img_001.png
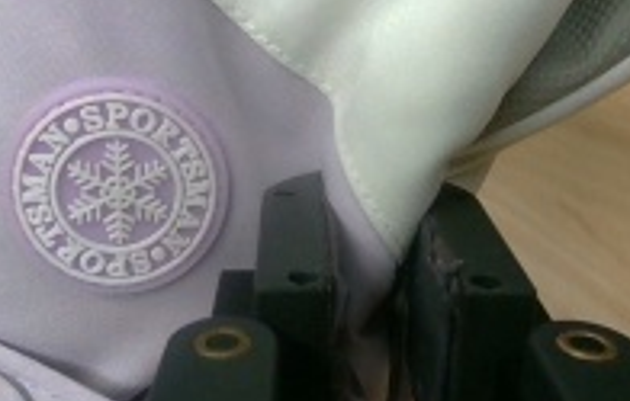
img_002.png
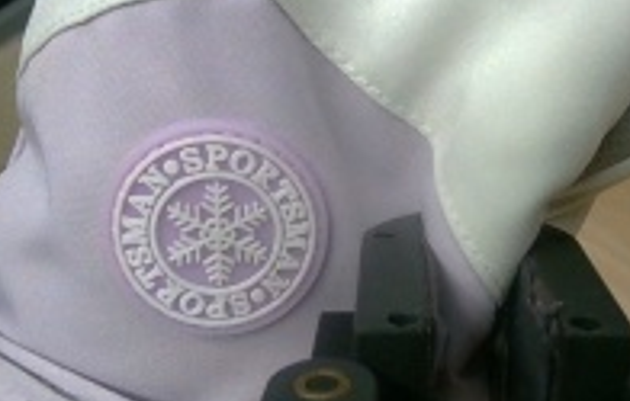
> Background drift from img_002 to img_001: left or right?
Left.
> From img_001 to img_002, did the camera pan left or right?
Left.
